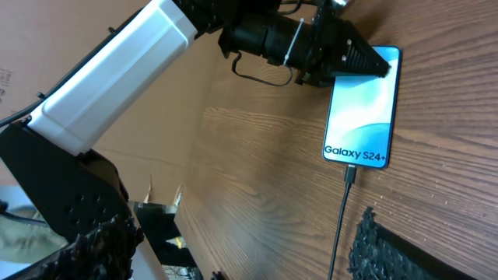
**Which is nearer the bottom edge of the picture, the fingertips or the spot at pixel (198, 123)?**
The fingertips are closer to the bottom edge than the spot at pixel (198, 123).

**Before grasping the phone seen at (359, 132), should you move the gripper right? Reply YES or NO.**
YES

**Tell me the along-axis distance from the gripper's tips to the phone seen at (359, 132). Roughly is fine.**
Roughly 0.23 metres ahead of the tips.

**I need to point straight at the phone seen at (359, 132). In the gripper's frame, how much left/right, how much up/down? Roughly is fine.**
It's 0.14 metres to the right and 0.06 metres down.

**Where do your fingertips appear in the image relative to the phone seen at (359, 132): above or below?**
In the image, the fingertips are below the phone seen at (359, 132).

